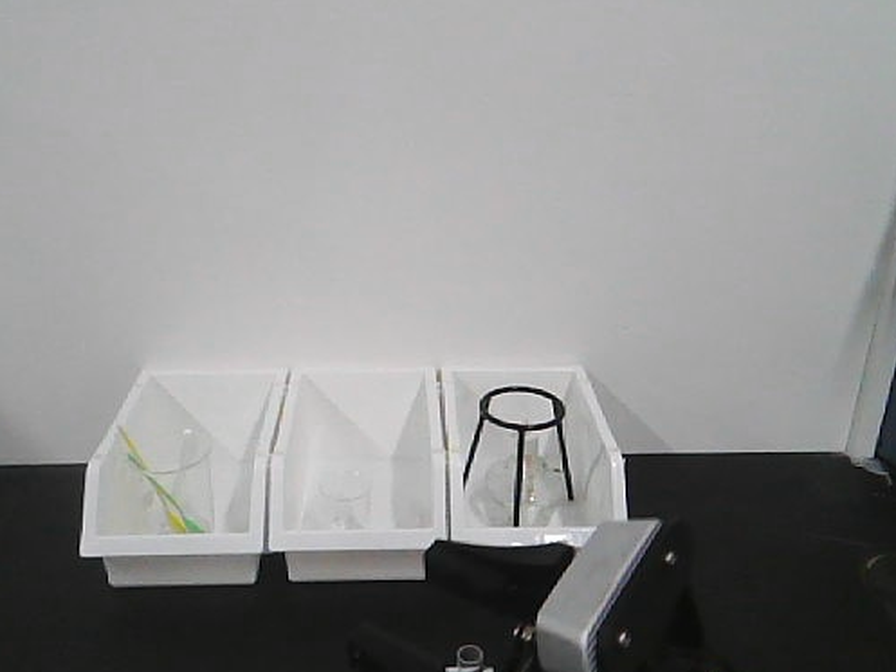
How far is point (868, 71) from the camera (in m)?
0.840
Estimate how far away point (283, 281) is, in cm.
90.6
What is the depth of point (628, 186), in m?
0.878
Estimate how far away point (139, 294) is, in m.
0.906
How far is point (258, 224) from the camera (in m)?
0.881
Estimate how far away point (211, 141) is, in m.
0.849
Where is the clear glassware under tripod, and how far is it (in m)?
(489, 492), 0.919 m
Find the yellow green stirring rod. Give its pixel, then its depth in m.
(181, 519), 0.861 m
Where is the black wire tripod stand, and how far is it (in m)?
(523, 409), 0.957 m
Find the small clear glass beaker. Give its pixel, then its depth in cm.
(350, 490), 92.0 cm
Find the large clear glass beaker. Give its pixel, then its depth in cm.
(177, 471), 96.0 cm
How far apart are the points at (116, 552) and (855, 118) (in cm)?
80.0
